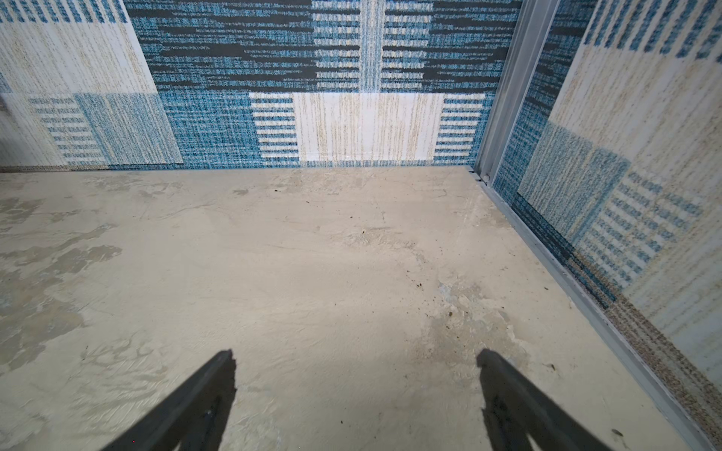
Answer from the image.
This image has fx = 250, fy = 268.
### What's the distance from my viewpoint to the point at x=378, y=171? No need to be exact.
Roughly 438 millimetres.

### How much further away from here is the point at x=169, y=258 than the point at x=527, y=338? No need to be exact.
62 millimetres more distance.

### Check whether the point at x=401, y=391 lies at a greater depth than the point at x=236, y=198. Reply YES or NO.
NO

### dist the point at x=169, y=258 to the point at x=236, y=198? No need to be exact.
Just about 120 millimetres.

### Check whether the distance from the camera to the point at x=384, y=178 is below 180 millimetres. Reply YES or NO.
NO

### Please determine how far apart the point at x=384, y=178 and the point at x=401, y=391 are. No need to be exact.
My estimate is 299 millimetres.

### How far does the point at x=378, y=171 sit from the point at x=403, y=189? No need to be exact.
Straight line: 62 millimetres.

